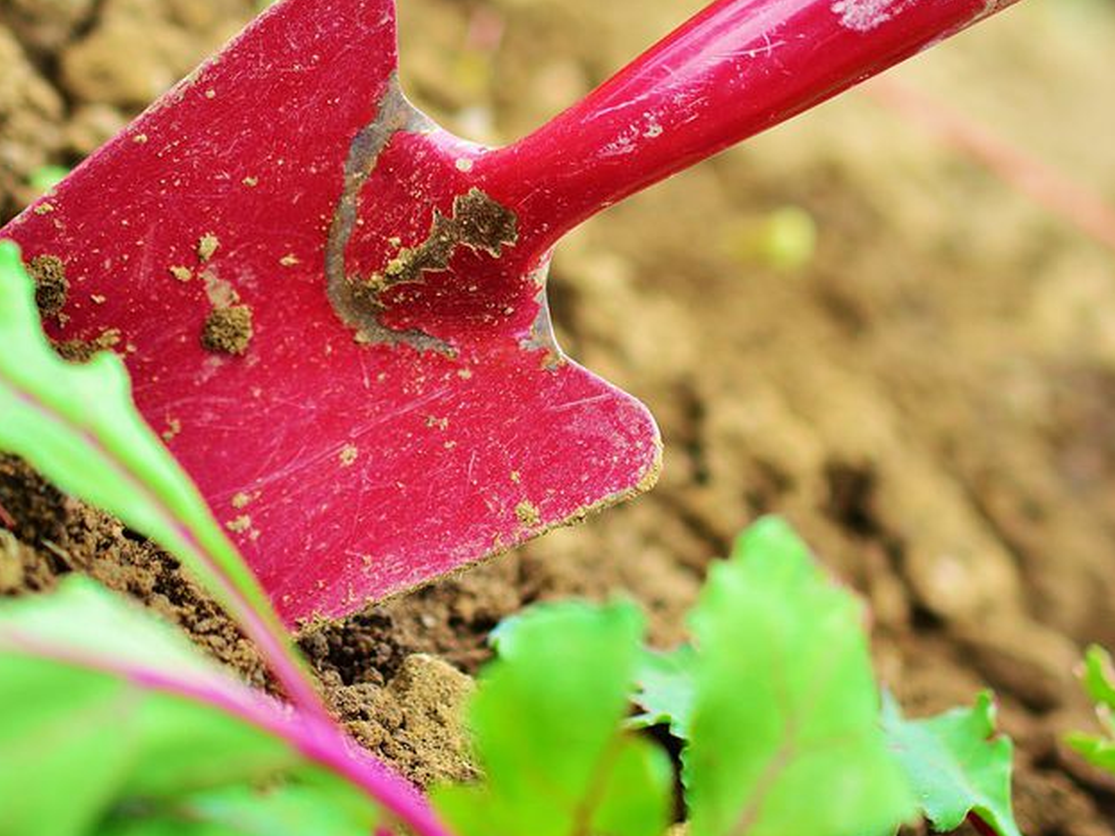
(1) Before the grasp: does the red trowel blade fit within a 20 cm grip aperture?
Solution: Yes.
